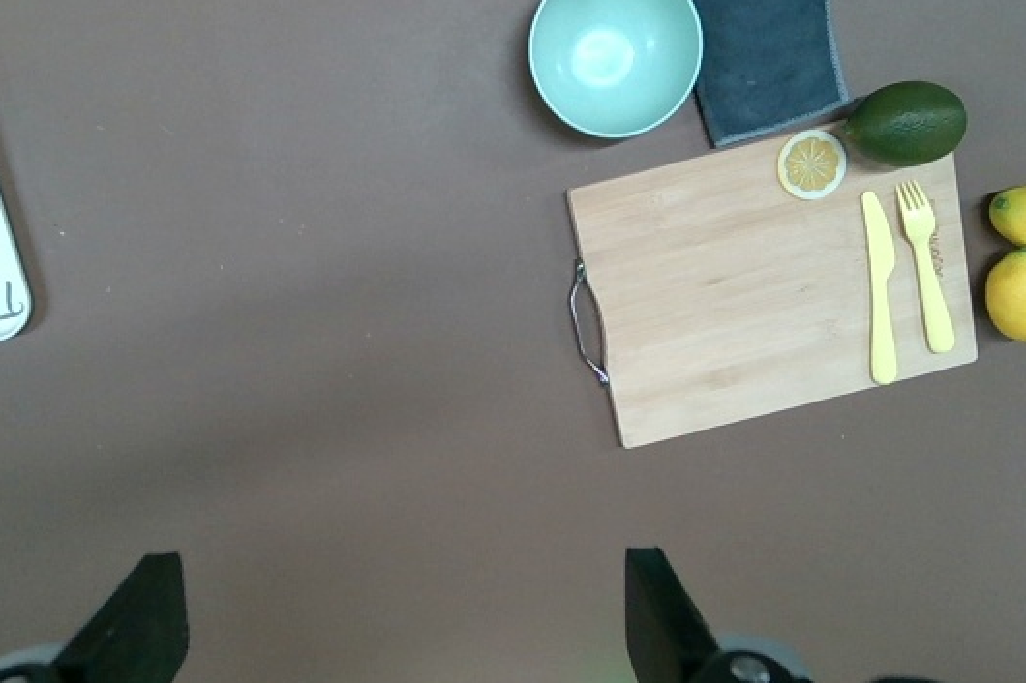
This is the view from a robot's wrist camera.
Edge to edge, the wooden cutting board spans 32.3cm.
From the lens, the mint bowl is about 60.4cm away.
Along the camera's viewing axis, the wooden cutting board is 64.5cm out.
